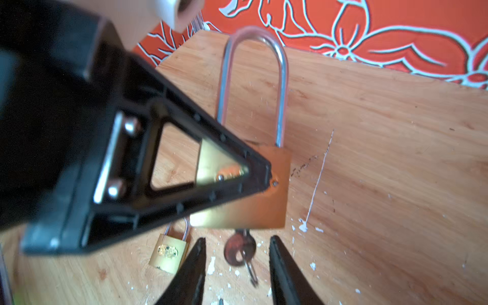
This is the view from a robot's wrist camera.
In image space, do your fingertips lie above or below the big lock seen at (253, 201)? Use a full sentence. The fingertips appear below the big lock seen at (253, 201) in the photo.
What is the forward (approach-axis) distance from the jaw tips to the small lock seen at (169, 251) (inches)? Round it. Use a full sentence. Ignoring sideways offset, the small lock seen at (169, 251) is ahead of the fingertips along the approach axis by 4 inches.
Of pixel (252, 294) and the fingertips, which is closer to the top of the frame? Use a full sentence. The fingertips are closer to the top edge than pixel (252, 294).
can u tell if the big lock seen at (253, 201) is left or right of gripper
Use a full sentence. The big lock seen at (253, 201) lies to the gripper's right.
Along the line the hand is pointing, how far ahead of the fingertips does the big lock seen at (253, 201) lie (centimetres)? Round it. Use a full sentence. In the gripper's forward direction, the gap from the tips to the big lock seen at (253, 201) measures 1 centimetre.
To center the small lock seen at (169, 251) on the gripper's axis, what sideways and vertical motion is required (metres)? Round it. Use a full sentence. To center the small lock seen at (169, 251) on the tool axis, the gripper moves 0.10 metres to the left and 0.15 metres down.
